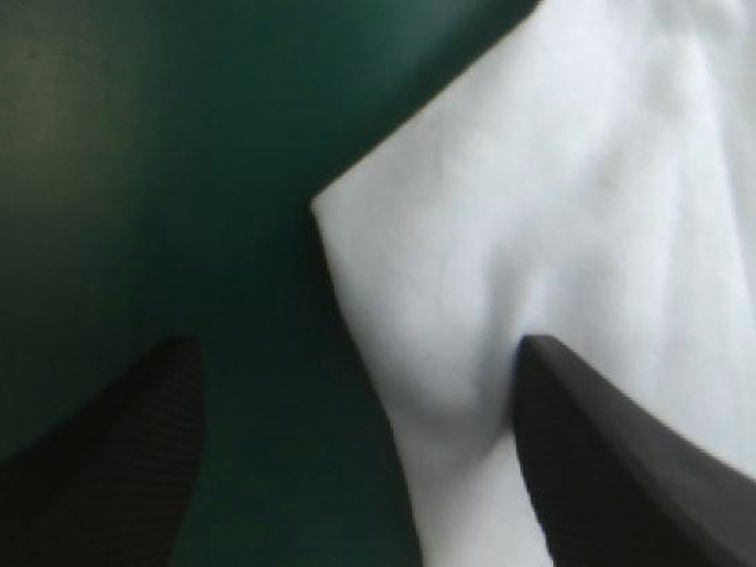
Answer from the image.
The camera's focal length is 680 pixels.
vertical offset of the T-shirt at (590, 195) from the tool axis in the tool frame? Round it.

3 centimeters up

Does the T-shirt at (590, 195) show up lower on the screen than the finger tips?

no

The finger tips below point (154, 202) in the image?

yes

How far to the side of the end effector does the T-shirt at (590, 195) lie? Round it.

4 centimeters to the right

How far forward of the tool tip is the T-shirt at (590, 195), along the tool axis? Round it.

2 centimeters

